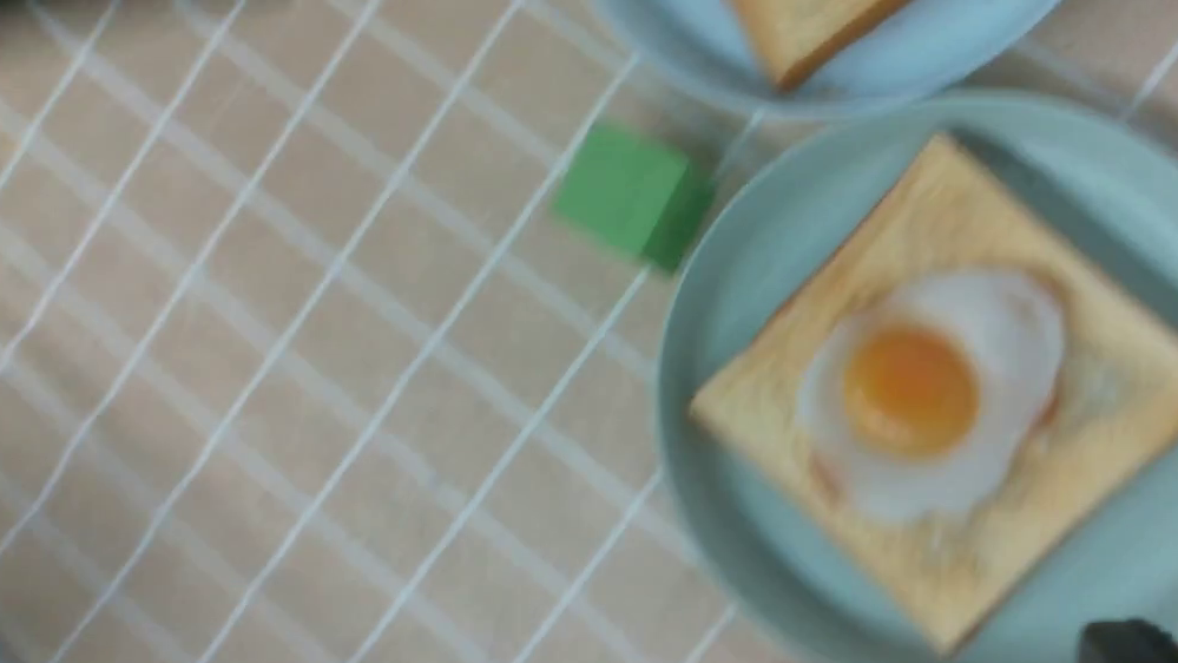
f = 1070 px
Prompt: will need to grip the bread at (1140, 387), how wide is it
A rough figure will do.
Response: 4 inches

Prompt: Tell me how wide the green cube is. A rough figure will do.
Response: 2 inches

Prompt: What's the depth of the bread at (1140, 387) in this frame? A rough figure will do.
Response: 12 inches

